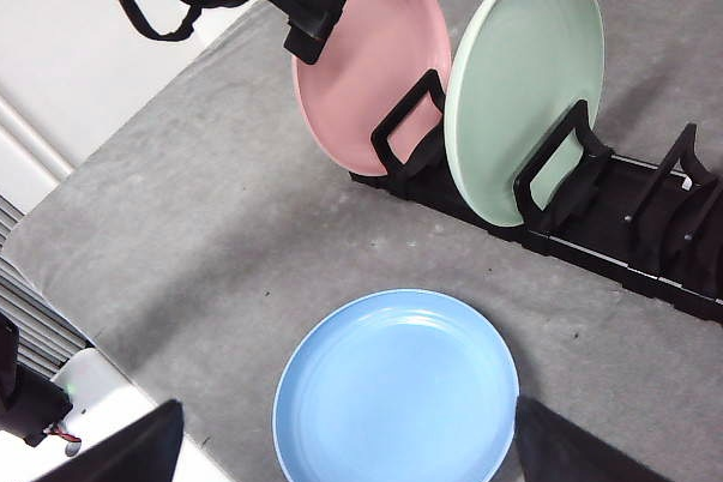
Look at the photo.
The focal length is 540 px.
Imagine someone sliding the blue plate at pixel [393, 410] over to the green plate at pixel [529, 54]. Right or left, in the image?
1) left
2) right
2) right
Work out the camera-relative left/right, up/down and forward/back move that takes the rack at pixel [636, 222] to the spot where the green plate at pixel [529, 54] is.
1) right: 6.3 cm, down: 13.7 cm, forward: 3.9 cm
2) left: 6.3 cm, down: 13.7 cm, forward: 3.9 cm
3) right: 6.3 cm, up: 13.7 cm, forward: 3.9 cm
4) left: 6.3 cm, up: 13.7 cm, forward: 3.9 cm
4) left: 6.3 cm, up: 13.7 cm, forward: 3.9 cm
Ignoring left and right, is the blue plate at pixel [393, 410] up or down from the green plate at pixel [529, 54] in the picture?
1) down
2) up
1) down
